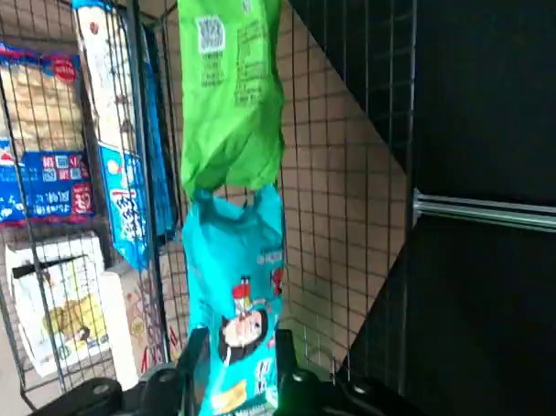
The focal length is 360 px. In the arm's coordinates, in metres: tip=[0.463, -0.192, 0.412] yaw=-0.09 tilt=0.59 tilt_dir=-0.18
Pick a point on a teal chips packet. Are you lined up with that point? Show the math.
Teal chips packet: at (235, 302)
Where the gripper would land: (227, 330)
Gap right in the picture ≈ 0.004 m
Gap up in the picture ≈ 0.014 m
Picture right, in the arm's axes = (cos(yaw), sin(yaw)) = (cos(-0.09), sin(-0.09)) = (0.996, -0.090)
Picture up, in the arm's axes = (-sin(yaw), cos(yaw)) = (0.090, 0.996)
Move = gap right × picture right + gap up × picture up = 0.004 × (0.996, -0.090) + 0.014 × (0.090, 0.996) = (0.005, 0.014) m
Target = tip + move = (0.463, -0.192) + (0.005, 0.014) = (0.468, -0.178) m
Distance to move = √(0.005² + 0.014²) = 0.015 m
Lined up (within 0.02 m)? 0.015 < 0.02, so yes
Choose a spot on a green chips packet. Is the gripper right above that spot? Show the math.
Green chips packet: at (232, 91)
Where the gripper would land: (227, 330)
Gap right in the picture ≈ 0.009 m
Gap up in the picture ≈ 0.111 m
Picture right, in the arm's axes = (cos(yaw), sin(yaw)) = (cos(-0.09), sin(-0.09)) = (0.996, -0.090)
Picture up, in the arm's axes = (-sin(yaw), cos(yaw)) = (0.090, 0.996)
Move = gap right × picture right + gap up × picture up = 0.009 × (0.996, -0.090) + 0.111 × (0.090, 0.996) = (0.019, 0.110) m
Target = tip + move = (0.463, -0.192) + (0.019, 0.110) = (0.482, -0.082) m
Distance to move = √(0.019² + 0.110²) = 0.112 m
Lined up (within 0.02 m)? 0.112 ≥ 0.02, so no
